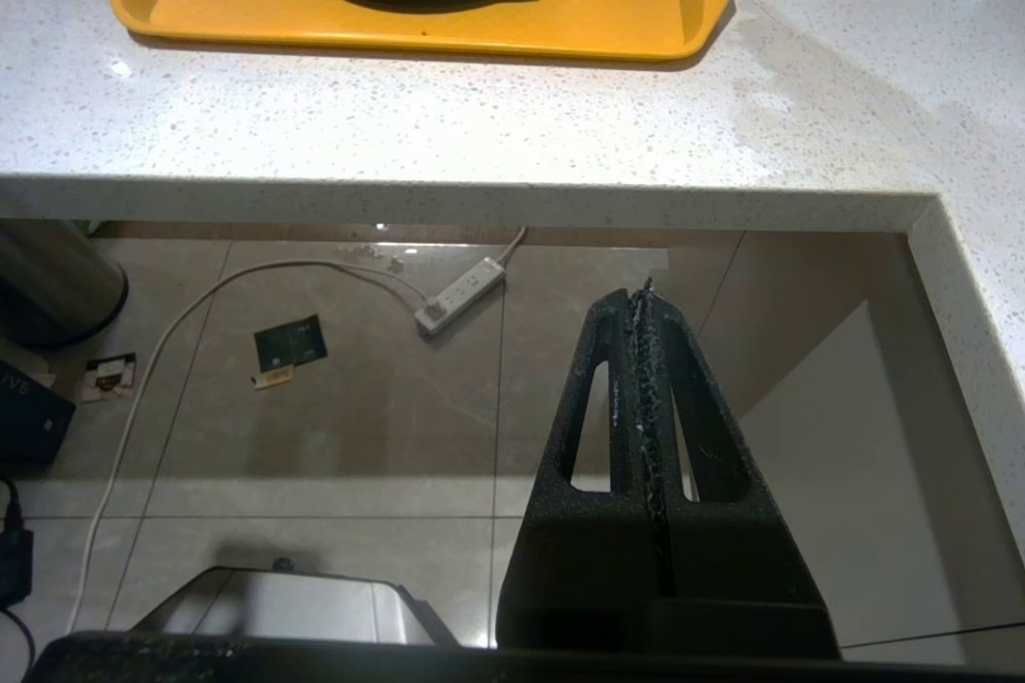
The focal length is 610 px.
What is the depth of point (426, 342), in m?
1.244
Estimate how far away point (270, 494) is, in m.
1.076
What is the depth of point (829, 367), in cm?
54.4
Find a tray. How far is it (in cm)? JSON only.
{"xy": [603, 29], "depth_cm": 41.8}
